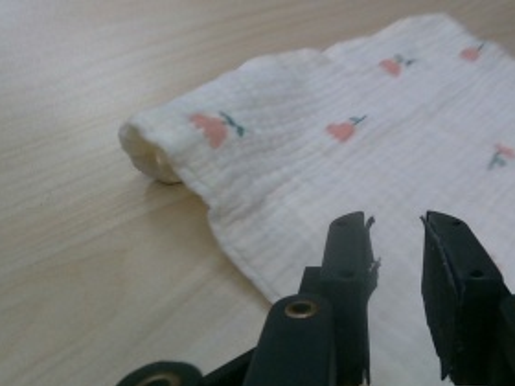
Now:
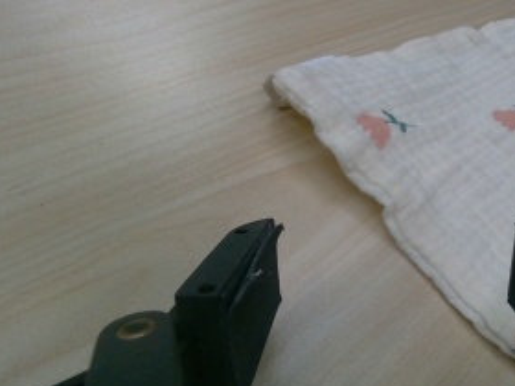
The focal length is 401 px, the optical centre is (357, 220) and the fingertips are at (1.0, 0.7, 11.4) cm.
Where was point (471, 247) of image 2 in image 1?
[292, 249]
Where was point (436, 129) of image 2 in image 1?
[272, 139]
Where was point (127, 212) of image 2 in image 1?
[23, 253]
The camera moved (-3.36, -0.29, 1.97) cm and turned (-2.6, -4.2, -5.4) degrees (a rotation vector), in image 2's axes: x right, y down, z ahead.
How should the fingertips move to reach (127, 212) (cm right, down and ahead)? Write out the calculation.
In image 1: (23, 253)
Lens distortion: small
Corrected for the turn = (23, 253) rotated by (2.6, 4.2, 5.4) degrees = (70, 205)
Shift in x = 70 - 127 = -57 px
Pixels from centre = 70 - 357 = -287 px
Depth = (focal length * move right - pixels from centre * move ahead) / shift = (401 * (-3.36) - (-287) * 1.97) / (-57) = (-1347.36 - (-565.39)) / (-57) = -781.97 / (-57) = 13.7 cm
Right of the camera = (x - centre x) * depth / focal length = (127 - 357) * 13.7 / 401 = -7.9 cm
Down from the camera = (y - centre y) * depth / focal length = (212 - 220) * 13.7 / 401 = -0.3 cm
Offset = (right, down, depth) - fingertips = (-7.9, -0.3, 13.7) - (1.0, 0.7, 11.4) = (-8.9, -1.0, 2.3) cm
Is that point where the fingertips would close? no
